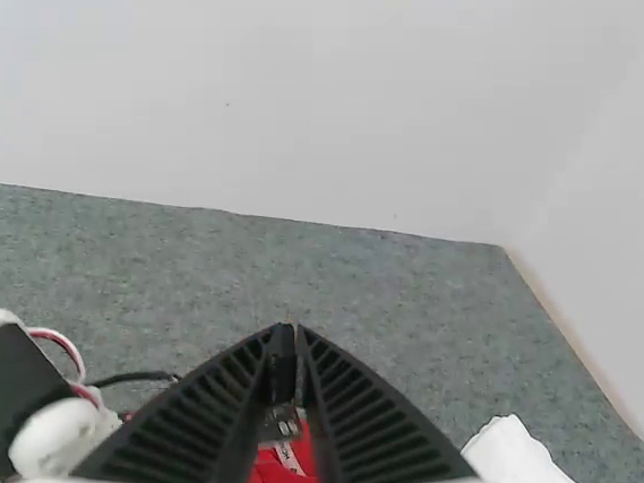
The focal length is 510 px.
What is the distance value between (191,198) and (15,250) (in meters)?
0.17

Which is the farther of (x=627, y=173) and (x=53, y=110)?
(x=627, y=173)

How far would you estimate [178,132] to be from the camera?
19.82 inches

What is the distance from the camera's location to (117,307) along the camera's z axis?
1.409 feet

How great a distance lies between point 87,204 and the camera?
518mm

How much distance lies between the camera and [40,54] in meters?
0.43

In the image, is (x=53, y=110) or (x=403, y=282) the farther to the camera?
(x=403, y=282)

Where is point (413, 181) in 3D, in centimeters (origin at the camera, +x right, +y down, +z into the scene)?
(10.6, -6.9, 59.0)

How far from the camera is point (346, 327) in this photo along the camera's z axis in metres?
0.48

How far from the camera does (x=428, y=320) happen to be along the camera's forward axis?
511 millimetres

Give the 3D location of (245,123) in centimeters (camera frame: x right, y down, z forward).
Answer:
(-7.7, -11.8, 51.0)

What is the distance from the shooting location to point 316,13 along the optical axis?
452 millimetres

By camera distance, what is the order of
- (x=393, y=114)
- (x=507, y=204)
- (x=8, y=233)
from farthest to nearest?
(x=507, y=204)
(x=393, y=114)
(x=8, y=233)

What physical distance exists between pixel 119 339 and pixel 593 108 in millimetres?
531

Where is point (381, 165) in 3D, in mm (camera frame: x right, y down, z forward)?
(67, -85, 569)

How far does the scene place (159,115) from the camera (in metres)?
0.49

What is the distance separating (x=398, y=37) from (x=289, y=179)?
0.18 meters

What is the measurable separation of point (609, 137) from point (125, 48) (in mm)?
495

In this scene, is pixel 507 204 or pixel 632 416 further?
pixel 507 204

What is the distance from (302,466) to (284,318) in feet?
0.47

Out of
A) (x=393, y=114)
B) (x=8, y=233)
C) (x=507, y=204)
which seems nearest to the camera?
(x=8, y=233)

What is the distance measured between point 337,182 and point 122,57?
0.815 ft

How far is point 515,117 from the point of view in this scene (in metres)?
0.56
